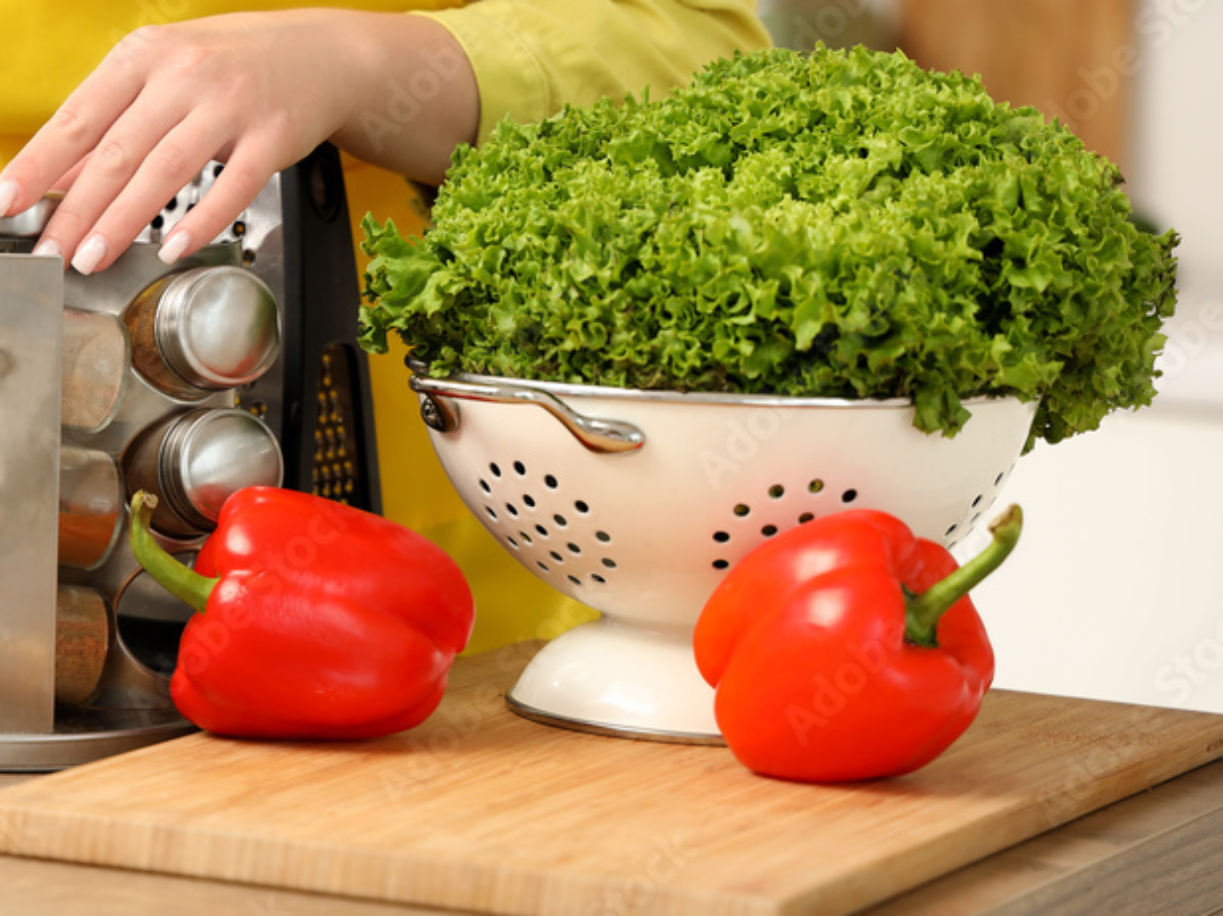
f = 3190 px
please estimate depth for the red bell pepper seen at column 309, row 618
Options: 53.0 cm | 252.4 cm | 115.7 cm
Answer:
115.7 cm
please estimate depth for the green leaf lettuce
Options: 111.5 cm | 211.3 cm
Answer:
111.5 cm
please estimate depth for the stainless steel spice rack
Options: 52.5 cm | 114.6 cm | 250.1 cm
Answer:
114.6 cm
please estimate depth for the white colander
Options: 115.3 cm | 251.8 cm | 549.7 cm
Answer:
115.3 cm
please estimate depth for the spot at column 129, row 129
Options: 120.3 cm | 54.9 cm
Answer:
120.3 cm
